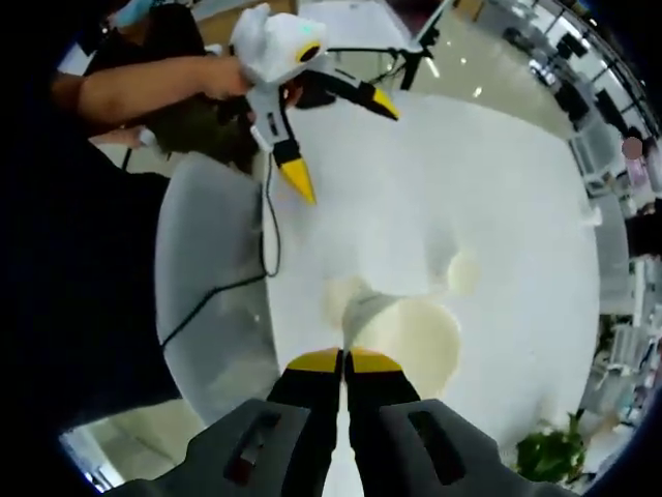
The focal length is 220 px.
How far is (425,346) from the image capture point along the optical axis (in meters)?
0.104

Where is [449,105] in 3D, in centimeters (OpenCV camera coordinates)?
(28.8, -39.3, 43.8)

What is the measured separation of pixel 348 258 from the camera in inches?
14.78

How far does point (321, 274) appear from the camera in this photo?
14.57 inches

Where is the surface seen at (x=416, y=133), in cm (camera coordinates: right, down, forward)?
(16.6, -26.5, 41.7)

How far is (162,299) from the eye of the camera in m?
0.212

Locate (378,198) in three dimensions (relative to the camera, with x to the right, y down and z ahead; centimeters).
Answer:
(6.7, -9.9, 39.2)

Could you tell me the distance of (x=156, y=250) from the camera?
8.47 inches

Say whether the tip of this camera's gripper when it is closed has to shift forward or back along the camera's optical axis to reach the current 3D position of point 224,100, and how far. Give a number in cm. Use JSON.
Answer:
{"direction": "forward", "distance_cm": 3.6}

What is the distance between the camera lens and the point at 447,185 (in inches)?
15.85

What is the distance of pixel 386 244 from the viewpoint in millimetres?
381

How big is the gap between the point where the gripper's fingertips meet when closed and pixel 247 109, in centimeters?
22.0

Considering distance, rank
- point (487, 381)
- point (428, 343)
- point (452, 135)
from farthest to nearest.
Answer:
point (452, 135) > point (487, 381) > point (428, 343)

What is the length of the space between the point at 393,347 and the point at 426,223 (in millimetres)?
334

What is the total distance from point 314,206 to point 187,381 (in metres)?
0.357

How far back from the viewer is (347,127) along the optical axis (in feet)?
1.348

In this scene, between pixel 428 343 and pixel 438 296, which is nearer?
pixel 428 343

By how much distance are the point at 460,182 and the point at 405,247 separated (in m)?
0.201

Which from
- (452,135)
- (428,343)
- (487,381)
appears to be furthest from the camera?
(452,135)

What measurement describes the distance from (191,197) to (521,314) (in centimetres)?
69.1

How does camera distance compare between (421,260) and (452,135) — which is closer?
(421,260)

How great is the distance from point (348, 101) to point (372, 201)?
25.9 centimetres

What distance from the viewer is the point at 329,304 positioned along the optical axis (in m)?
0.362

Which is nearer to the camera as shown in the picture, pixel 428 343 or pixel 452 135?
pixel 428 343

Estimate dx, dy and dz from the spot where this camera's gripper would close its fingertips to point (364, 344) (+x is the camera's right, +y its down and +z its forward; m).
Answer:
(0.000, -0.011, -0.028)

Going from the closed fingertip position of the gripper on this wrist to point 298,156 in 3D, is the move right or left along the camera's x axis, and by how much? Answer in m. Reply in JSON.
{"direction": "left", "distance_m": 0.051}

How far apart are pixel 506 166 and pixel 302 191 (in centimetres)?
54.4
